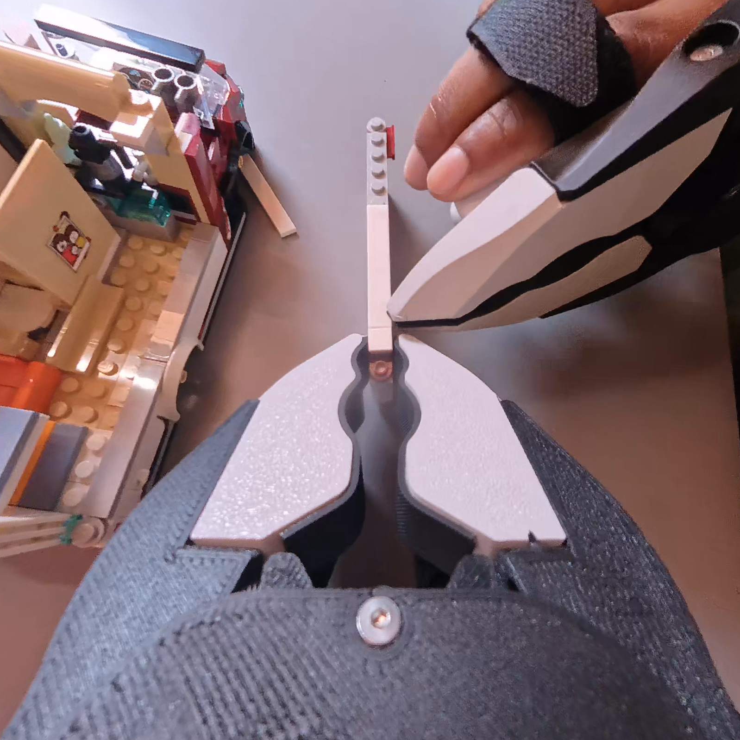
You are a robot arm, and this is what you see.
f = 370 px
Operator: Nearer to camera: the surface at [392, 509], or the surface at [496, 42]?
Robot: The surface at [496, 42].
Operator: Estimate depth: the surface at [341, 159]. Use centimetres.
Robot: About 19.5 cm.
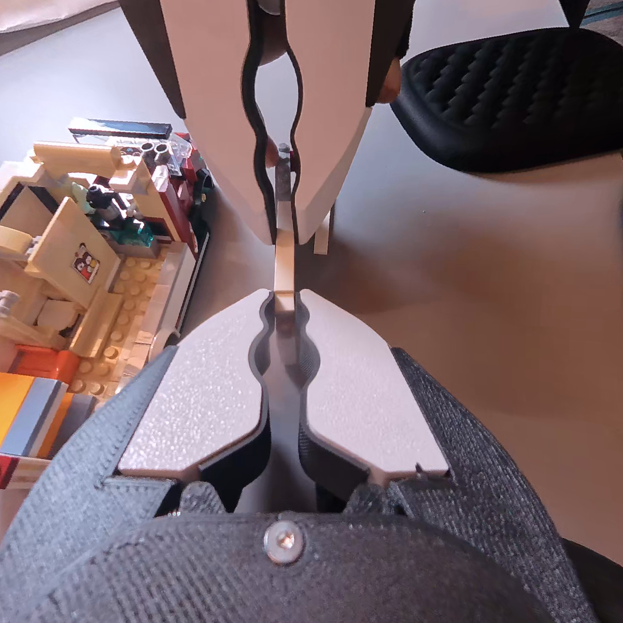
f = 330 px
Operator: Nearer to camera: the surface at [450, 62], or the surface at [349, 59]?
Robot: The surface at [349, 59].
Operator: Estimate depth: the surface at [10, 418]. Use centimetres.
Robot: About 9.7 cm.
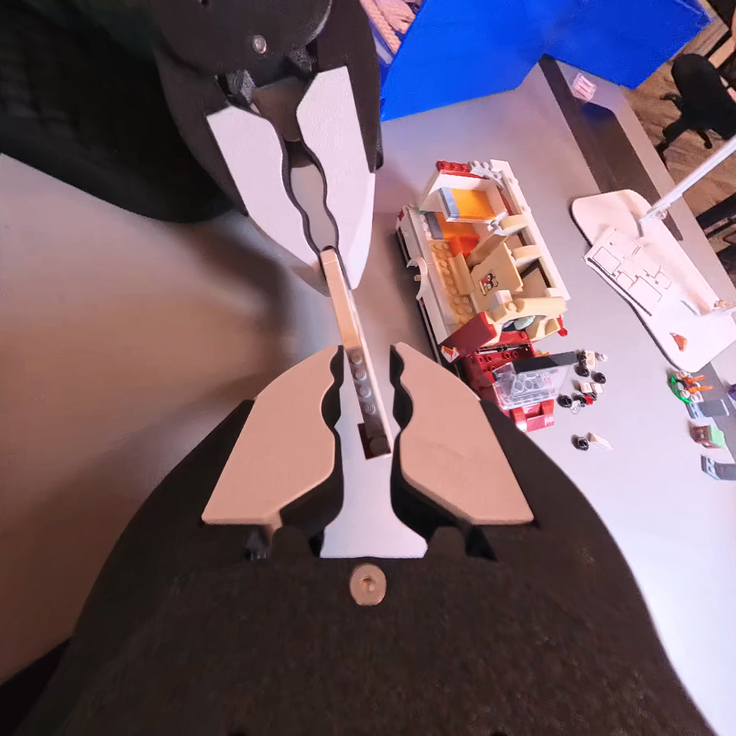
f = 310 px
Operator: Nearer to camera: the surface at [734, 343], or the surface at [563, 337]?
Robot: The surface at [563, 337].
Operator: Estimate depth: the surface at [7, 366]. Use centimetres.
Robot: About 14.9 cm.
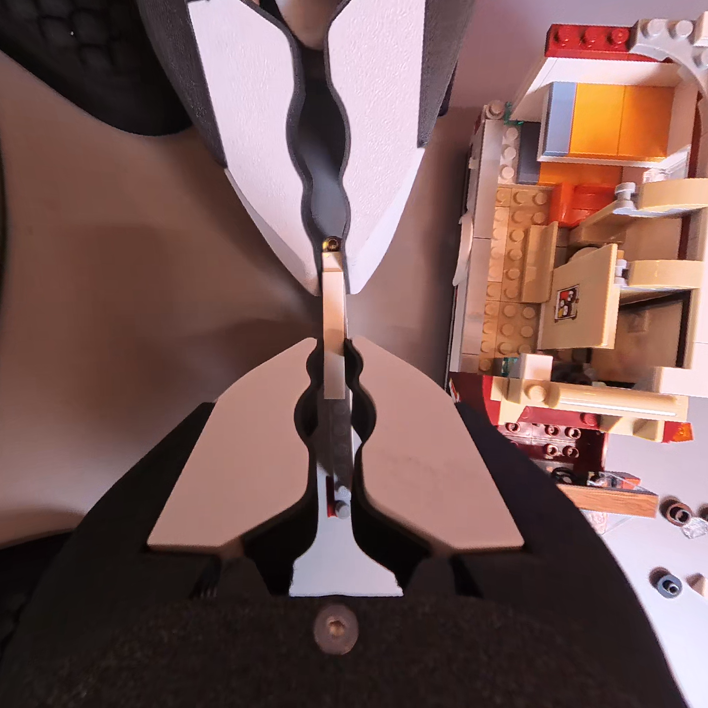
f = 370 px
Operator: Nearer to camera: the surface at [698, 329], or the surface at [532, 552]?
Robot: The surface at [532, 552].
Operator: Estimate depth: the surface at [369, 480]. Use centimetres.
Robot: About 7.4 cm.
